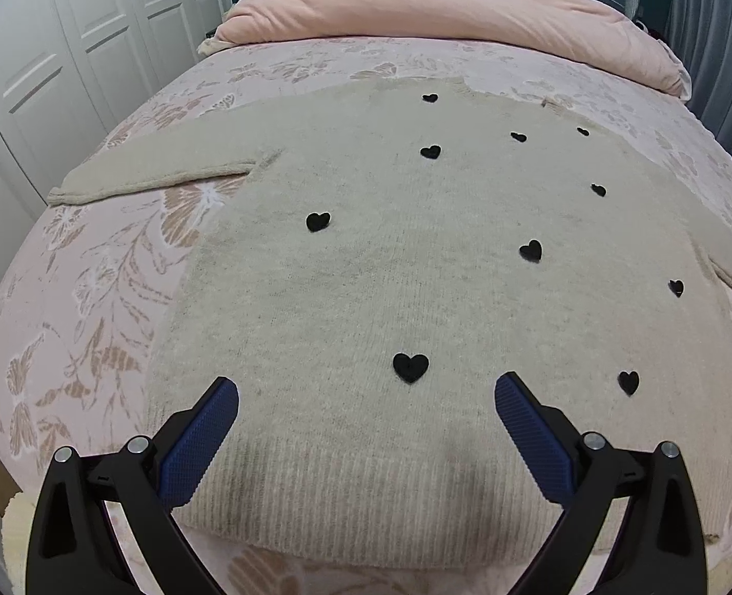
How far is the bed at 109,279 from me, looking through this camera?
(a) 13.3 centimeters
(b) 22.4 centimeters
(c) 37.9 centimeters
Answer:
b
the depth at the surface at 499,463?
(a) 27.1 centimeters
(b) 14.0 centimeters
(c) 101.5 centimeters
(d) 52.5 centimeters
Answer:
b
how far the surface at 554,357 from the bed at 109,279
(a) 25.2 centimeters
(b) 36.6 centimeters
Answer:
b
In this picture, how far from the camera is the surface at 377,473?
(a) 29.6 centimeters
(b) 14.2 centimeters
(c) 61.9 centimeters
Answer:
b
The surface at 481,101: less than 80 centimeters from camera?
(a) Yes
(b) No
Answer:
a
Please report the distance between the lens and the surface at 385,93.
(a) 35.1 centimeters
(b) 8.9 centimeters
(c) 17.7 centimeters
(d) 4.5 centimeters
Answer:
a
